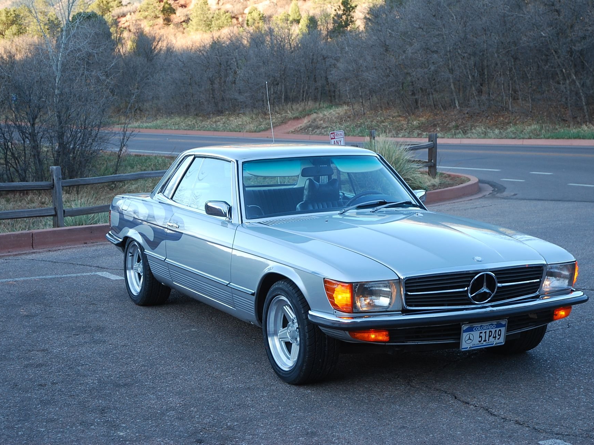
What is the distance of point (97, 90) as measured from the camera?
747 inches

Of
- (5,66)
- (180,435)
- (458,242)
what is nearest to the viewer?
(180,435)

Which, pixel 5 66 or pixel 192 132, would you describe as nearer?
pixel 5 66

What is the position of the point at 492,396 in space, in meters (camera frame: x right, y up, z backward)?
(1.19, -1.05, -4.26)

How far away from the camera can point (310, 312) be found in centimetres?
421

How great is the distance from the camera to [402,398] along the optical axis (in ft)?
14.0

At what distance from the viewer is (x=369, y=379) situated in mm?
4628

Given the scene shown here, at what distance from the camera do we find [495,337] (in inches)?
169

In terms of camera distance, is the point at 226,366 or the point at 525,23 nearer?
the point at 226,366

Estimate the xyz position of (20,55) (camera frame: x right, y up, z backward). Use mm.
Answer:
(-11529, 6986, -29386)

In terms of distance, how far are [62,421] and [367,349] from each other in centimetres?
182

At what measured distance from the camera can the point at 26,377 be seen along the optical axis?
4838 millimetres

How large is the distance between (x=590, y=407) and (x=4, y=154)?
15.9 meters

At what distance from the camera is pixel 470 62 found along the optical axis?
38.1m

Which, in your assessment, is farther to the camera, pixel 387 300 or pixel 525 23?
pixel 525 23

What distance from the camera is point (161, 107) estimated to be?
2263 inches

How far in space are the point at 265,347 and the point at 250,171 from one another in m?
1.47

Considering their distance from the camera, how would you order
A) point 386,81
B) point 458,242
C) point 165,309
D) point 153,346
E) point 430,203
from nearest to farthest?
point 458,242 → point 153,346 → point 165,309 → point 430,203 → point 386,81

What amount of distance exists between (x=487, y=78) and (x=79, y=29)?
2393 cm

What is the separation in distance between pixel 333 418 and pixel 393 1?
47359 mm

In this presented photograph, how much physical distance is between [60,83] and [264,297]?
1503 centimetres

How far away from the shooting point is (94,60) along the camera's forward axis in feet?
79.7

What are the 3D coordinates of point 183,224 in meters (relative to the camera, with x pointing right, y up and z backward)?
(-0.94, -0.02, -5.84)
